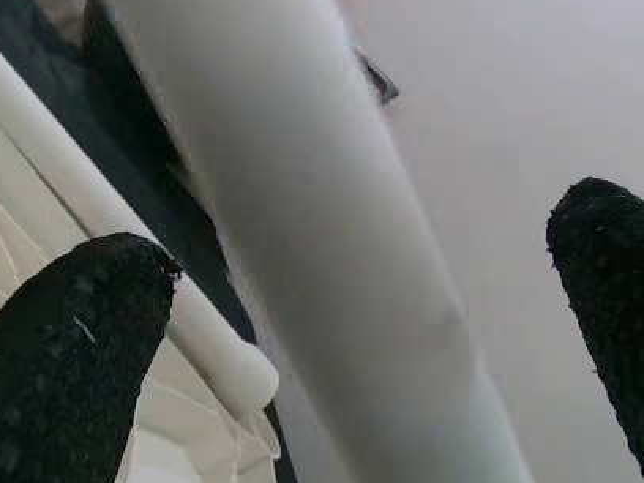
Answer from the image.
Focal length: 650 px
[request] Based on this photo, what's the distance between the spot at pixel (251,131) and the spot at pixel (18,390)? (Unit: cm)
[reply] 4.8 centimeters
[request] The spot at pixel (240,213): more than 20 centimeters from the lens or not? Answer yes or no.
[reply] no
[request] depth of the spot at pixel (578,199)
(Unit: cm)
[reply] 9.7 centimeters
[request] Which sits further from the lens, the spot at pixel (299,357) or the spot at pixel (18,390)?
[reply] the spot at pixel (299,357)
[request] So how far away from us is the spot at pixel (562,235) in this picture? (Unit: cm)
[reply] 9.7 centimeters
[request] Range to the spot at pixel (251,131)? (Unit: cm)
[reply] 9.6 centimeters
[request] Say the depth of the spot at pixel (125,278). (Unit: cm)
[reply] 8.8 centimeters
